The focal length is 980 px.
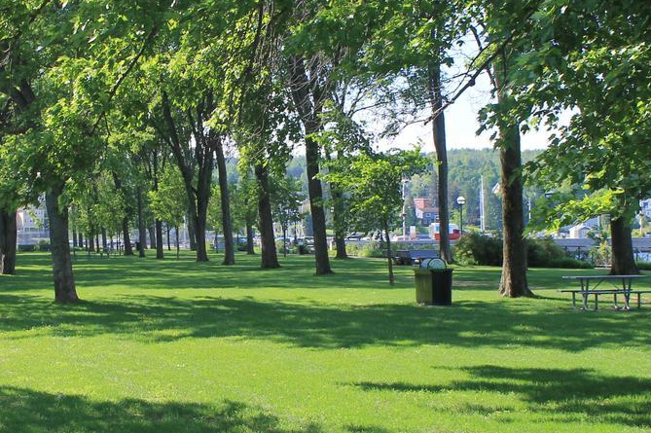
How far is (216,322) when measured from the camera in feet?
64.4

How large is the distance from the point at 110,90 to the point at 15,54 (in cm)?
98

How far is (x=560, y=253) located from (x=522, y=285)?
2078 cm

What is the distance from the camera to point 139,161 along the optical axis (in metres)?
65.2

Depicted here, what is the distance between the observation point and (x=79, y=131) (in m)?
9.39

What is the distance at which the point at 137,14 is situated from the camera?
7312 mm

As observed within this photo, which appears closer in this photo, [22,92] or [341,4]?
[341,4]

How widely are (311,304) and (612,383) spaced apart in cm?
1273

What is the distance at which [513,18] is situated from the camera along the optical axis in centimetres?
644

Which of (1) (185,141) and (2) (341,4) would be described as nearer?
(2) (341,4)

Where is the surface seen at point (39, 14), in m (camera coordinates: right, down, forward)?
(-2.58, -1.82, 8.69)

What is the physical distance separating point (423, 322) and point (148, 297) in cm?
1012

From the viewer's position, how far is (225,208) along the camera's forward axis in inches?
2021

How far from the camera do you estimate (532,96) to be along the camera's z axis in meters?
6.97

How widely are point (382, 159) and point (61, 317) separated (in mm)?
10377

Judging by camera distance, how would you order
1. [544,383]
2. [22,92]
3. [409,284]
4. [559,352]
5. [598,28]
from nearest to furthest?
[598,28] → [544,383] → [559,352] → [22,92] → [409,284]

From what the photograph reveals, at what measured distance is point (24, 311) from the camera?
72.2ft

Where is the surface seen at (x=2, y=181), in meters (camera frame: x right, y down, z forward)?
(-3.11, -0.34, 9.23)

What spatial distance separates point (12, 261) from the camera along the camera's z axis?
3946 cm

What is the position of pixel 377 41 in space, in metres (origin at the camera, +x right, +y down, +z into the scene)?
(0.47, -1.62, 9.18)

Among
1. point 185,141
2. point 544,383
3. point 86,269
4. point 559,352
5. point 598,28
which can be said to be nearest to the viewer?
point 598,28

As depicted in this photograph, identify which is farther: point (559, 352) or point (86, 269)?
point (86, 269)

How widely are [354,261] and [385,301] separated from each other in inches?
1174
